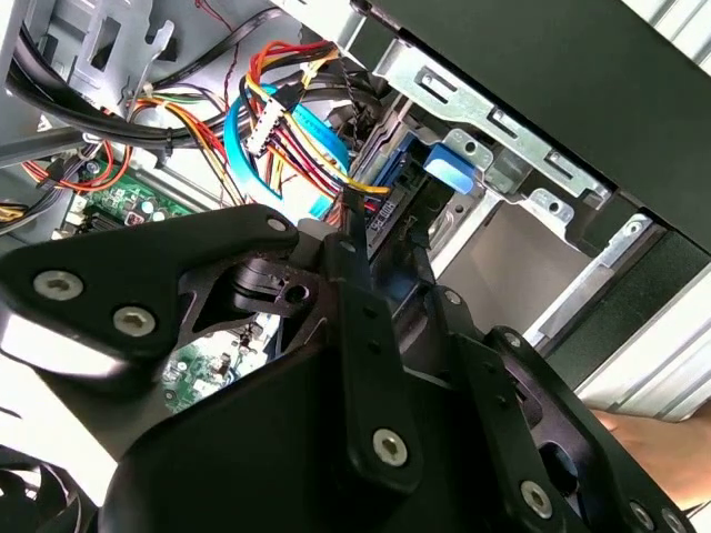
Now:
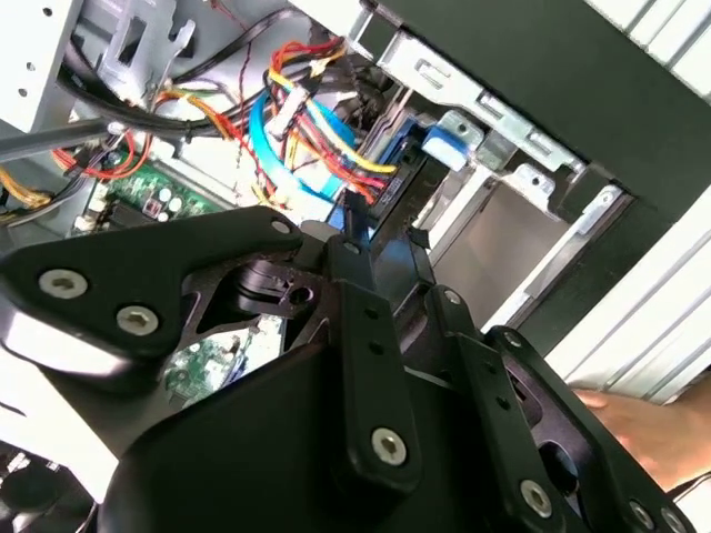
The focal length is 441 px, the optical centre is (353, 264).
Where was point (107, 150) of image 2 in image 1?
[84, 160]
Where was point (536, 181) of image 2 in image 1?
[553, 207]
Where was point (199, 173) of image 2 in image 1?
[184, 184]
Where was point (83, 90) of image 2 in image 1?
[46, 98]
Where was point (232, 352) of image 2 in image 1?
[221, 372]
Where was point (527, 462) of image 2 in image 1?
on the gripper
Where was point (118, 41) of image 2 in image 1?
[90, 43]
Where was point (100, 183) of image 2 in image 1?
[78, 195]
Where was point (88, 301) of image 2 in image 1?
on the gripper
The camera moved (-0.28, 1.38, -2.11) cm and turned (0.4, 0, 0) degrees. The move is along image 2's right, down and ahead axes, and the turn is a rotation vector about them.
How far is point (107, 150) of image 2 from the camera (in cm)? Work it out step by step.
Match in image 1: (84, 160)
Lens distortion: small
Without the rotation = (84, 160) rotated by (-0.4, 0, 0) degrees = (84, 163)
Shift in x = 84 - 107 = -23 px
Pixels from centre = 84 - 353 = -269 px
Depth = (focal length * move right - pixels from centre * move ahead) / shift = (441 * (-0.28) - (-269) * (-2.11)) / (-23) = (-123.48 - 567.59) / (-23) = -691.07 / (-23) = 30.0 cm
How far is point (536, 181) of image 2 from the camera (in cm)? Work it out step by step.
Match in image 1: (553, 207)
Lens distortion: small
Without the rotation = (553, 207) rotated by (-0.4, 0, 0) degrees = (553, 210)
Shift in y = 210 - 181 = 29 px
Pixels from centre = 210 - 264 = -54 px
Depth = (focal length * move down - pixels from centre * move ahead) / shift = (441 * 1.38 - (-54) * (-2.11)) / 29 = (608.58 - 113.94) / 29 = 494.64 / 29 = 17.1 cm
